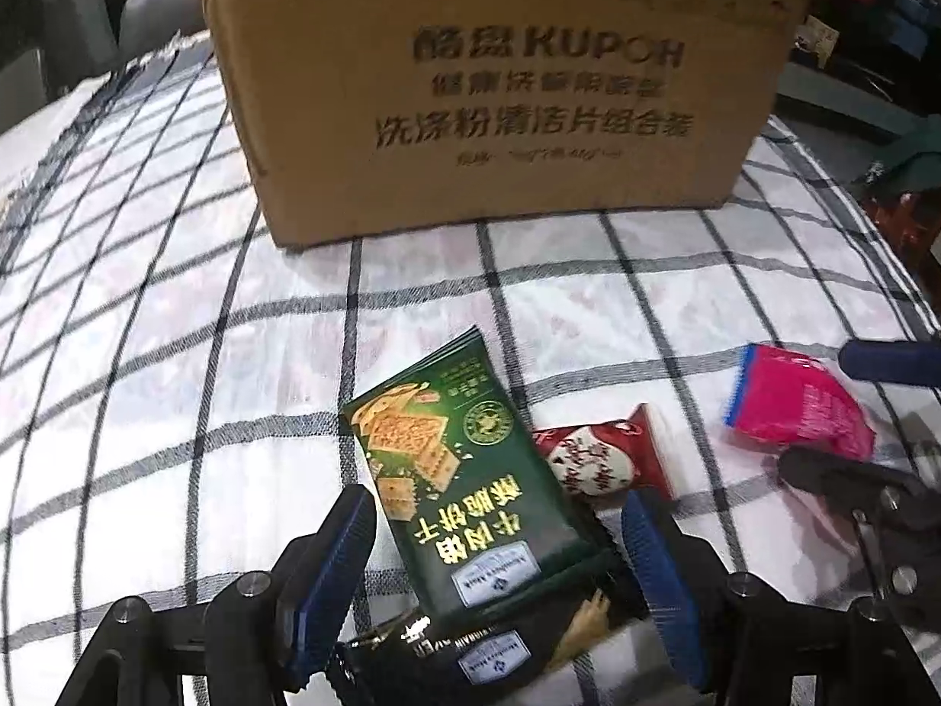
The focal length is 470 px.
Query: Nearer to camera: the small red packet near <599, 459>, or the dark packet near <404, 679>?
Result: dark packet
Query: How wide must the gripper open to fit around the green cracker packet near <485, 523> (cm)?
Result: 4.5
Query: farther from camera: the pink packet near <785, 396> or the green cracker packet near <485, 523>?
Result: pink packet
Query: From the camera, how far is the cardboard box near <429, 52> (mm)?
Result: 129
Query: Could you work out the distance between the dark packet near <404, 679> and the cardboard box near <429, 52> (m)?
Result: 0.192
